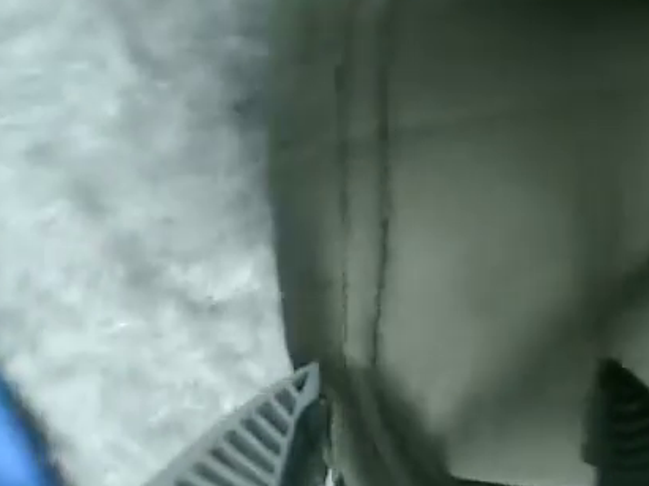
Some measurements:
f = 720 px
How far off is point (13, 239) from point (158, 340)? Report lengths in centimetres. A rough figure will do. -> 3 cm
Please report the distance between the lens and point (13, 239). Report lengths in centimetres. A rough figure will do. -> 12 cm
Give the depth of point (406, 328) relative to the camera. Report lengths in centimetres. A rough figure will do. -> 14 cm
